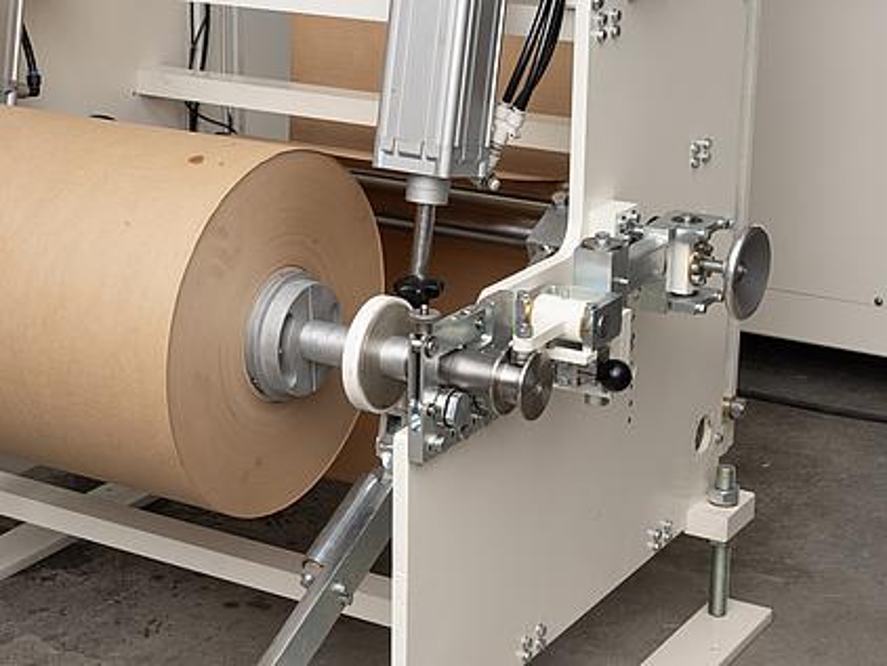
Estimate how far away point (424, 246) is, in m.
2.357
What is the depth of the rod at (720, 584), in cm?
321.8
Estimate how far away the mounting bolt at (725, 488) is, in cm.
316.8
